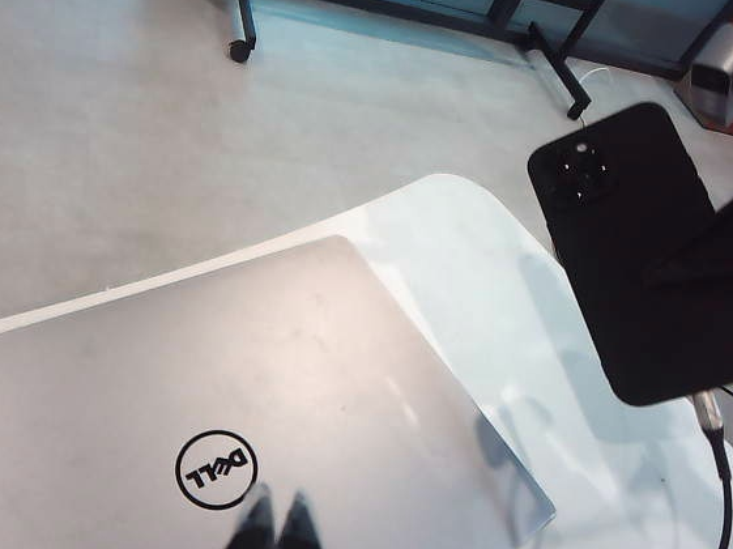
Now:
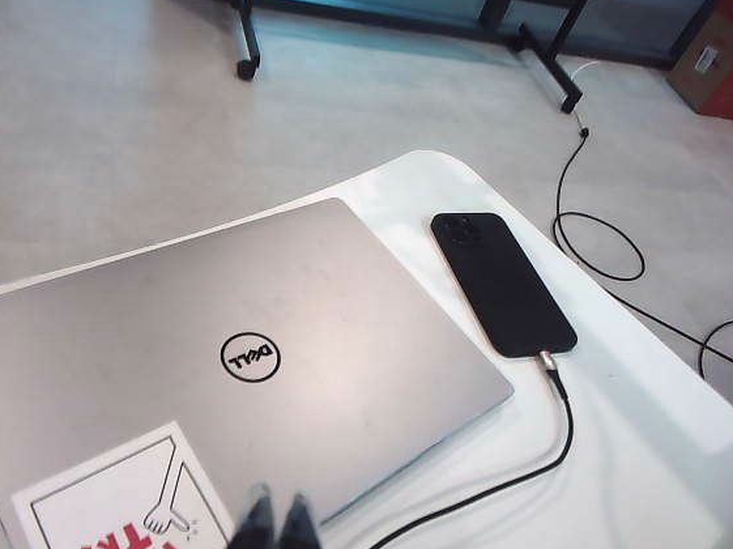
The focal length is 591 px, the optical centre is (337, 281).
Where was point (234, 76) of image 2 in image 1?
[227, 57]
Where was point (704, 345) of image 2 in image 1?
hidden
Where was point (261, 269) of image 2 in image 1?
[240, 335]
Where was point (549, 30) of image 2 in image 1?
[560, 31]
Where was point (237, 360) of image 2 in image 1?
[198, 473]
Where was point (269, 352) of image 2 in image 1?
[243, 461]
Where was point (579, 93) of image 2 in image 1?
[587, 99]
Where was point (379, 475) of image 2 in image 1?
out of view
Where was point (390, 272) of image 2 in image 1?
[403, 341]
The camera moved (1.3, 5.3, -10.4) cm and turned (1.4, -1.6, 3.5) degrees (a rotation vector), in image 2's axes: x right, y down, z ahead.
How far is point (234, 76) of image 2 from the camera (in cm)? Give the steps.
In image 1: (227, 57)
Lens distortion: small
With the camera's turn undone = (227, 57) rotated by (-1.4, 1.6, -3.5) degrees = (232, 81)
Shift in y = 81 − 76 = 5 px, too small to triangulate
Depth by eye ≈ 194.0 cm
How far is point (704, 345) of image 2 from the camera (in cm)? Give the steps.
In image 1: hidden, so can't triangulate
Depth by eye ≈ 163.8 cm
